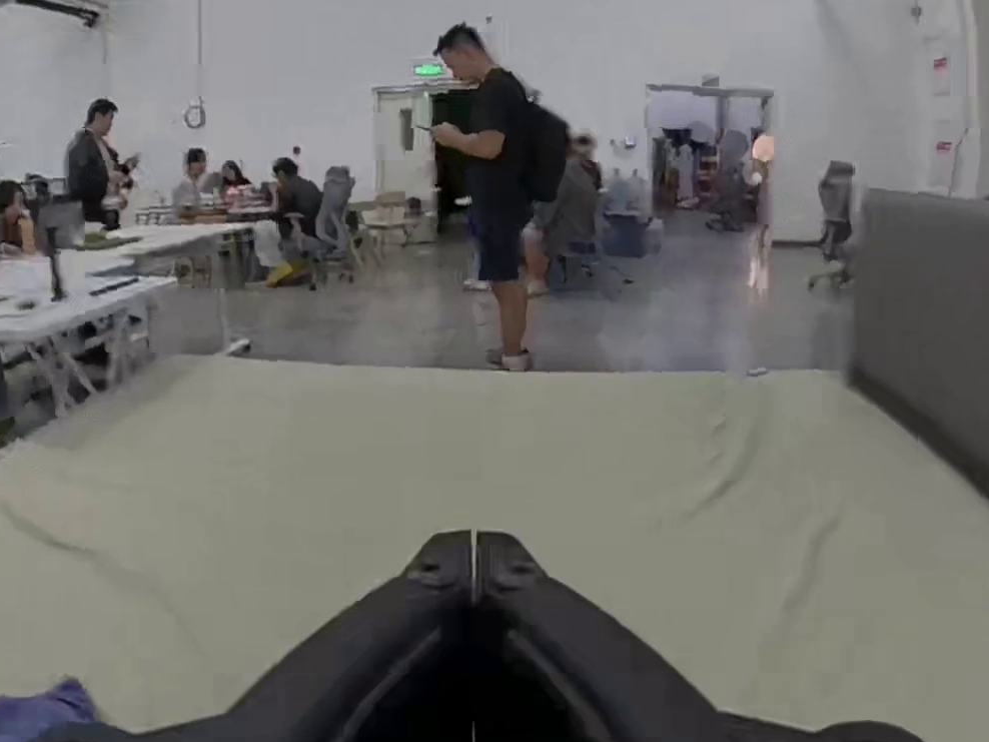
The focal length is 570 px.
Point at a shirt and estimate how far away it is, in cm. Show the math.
Location: (500, 109)
Edges: (495, 68), (498, 216)
Apparent span = √((498 − 495)² + (216 − 68)²) = 148 px
Actual span ≈ 63.9 cm
Depth = focal length × actual span / apparent span = 570 × 63.9 / 148 = 246.1 cm
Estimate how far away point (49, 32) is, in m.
7.235
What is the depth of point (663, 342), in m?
3.341
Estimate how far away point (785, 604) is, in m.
0.584
